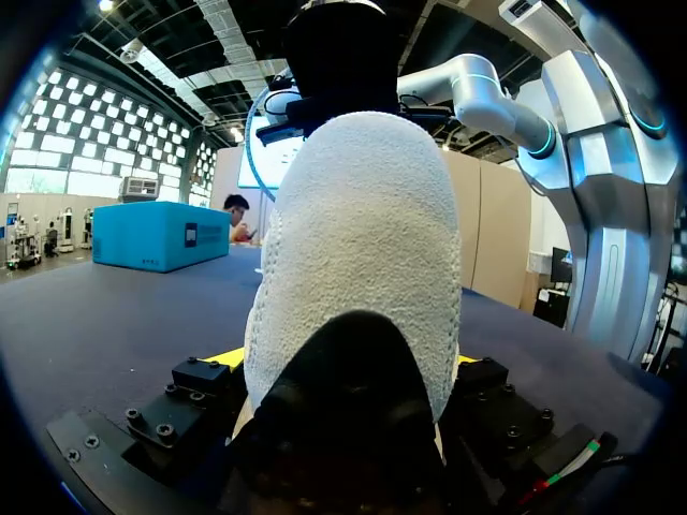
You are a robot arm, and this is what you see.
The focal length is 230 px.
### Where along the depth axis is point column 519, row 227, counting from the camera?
Estimated at 213.1 centimeters.

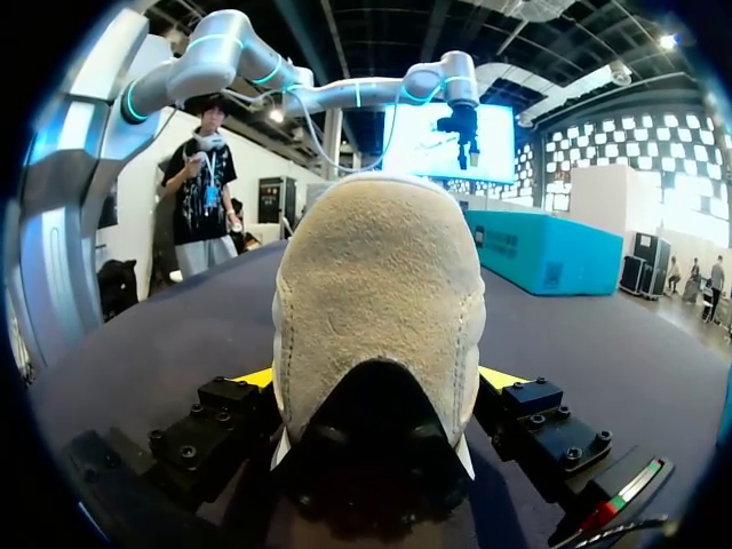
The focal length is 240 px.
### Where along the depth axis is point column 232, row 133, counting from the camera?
Estimated at 342.2 centimeters.

